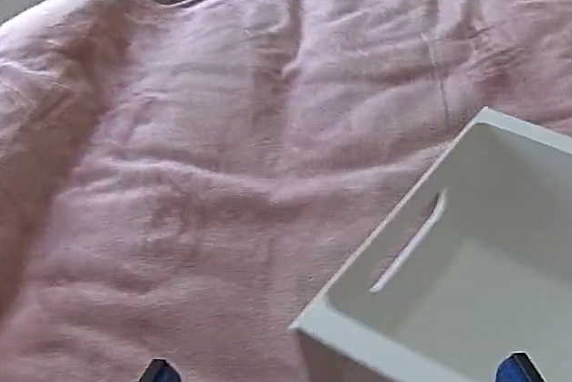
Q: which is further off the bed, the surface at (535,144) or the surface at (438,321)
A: The surface at (535,144).
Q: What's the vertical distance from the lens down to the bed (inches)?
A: 11.0 inches.
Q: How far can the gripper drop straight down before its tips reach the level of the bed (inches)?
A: 6.4 inches.
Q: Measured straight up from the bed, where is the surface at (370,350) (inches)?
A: 3.6 inches.
